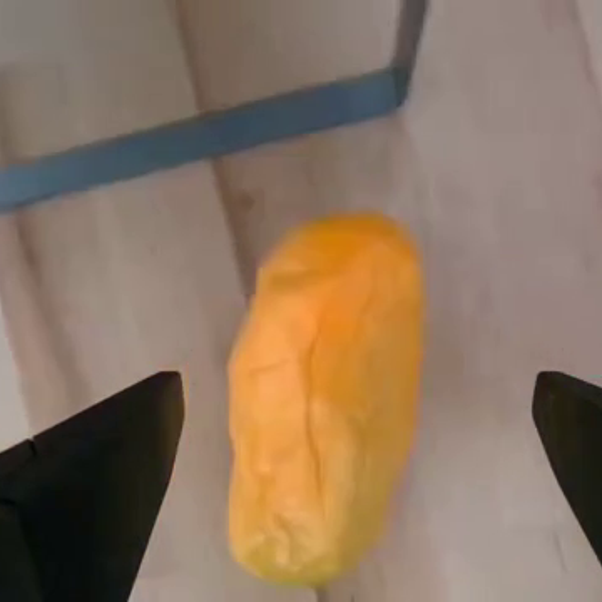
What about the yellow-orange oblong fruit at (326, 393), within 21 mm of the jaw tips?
No
